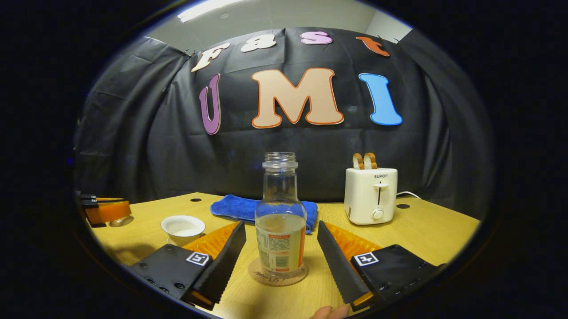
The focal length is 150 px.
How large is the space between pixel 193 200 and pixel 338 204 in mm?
645

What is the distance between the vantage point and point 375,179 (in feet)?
0.971

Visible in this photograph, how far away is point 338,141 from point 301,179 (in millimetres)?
230

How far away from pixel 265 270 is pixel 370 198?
296 mm

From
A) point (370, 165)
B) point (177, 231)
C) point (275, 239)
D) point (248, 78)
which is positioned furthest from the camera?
point (248, 78)

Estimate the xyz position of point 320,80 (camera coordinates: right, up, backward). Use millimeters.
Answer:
(156, 418, -518)

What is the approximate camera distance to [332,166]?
54.3 centimetres

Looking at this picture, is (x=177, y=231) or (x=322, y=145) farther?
(x=322, y=145)

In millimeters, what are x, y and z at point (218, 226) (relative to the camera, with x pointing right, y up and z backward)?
(-186, -201, -331)

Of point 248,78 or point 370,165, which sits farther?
point 248,78

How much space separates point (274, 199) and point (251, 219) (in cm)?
25.5

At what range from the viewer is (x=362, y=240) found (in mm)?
91

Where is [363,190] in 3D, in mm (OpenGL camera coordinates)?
(198, -79, -313)

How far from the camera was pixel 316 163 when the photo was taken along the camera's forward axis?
1.826ft

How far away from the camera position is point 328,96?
51.6 centimetres

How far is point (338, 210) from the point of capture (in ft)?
1.543

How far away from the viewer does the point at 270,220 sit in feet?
0.475

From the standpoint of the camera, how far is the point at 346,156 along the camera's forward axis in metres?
0.527

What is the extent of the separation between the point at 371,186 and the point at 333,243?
271mm

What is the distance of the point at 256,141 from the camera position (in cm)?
60.2

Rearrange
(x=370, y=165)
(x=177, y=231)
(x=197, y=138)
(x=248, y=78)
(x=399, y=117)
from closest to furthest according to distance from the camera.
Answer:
(x=177, y=231) → (x=370, y=165) → (x=399, y=117) → (x=248, y=78) → (x=197, y=138)

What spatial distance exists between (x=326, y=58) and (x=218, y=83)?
0.548m

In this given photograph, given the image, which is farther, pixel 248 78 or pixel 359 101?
pixel 248 78
